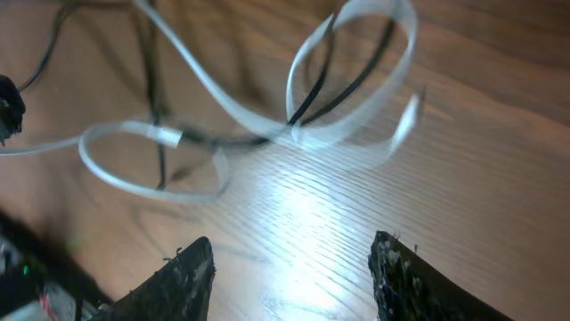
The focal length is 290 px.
> How far away does point column 246, row 99 sit from the point where this was shot, in centimetres?
25.2 centimeters.
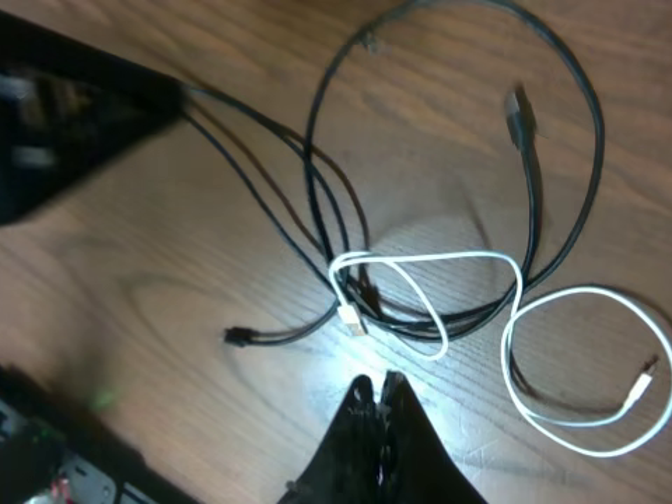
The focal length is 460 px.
> How far away does point column 254, row 228 sit from the point where this was shot, in centimetres?
36.8 centimeters.
